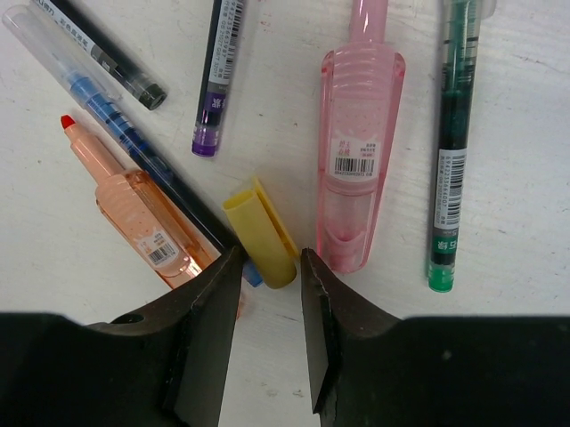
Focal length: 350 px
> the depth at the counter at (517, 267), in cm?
13.8
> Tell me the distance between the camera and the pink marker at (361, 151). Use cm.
11.9
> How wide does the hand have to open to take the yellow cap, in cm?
1.9
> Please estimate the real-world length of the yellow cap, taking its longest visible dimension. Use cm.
4.2
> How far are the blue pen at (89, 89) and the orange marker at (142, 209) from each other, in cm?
5.1
